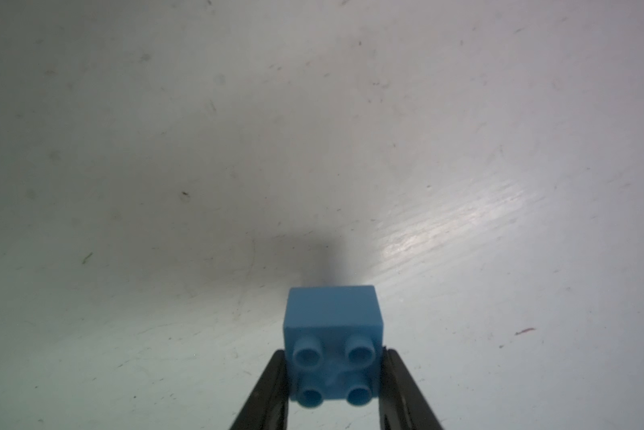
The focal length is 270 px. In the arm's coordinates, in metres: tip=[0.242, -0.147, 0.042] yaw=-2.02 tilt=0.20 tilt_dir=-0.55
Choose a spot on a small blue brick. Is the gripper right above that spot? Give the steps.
Small blue brick: at (333, 332)
Going straight down, the gripper lands at: (337, 364)
Offset right in the image ≈ -0.002 m
Offset up in the image ≈ 0.017 m
Image right, in the arm's axes = (cos(yaw), sin(yaw)) = (cos(-2.02), sin(-2.02)) = (-0.434, -0.901)
Image up, in the arm's axes = (-sin(yaw), cos(yaw)) = (0.901, -0.434)
Move = offset right × image right + offset up × image up = -0.002 × (-0.434, -0.901) + 0.017 × (0.901, -0.434) = (0.016, -0.006) m
New position = tip + move = (0.242, -0.147) + (0.016, -0.006) = (0.258, -0.153) m
Distance to move = √(0.016² + (-0.006)²) = 0.017 m
Lined up (within 0.02 m)? 0.017 < 0.02, so yes
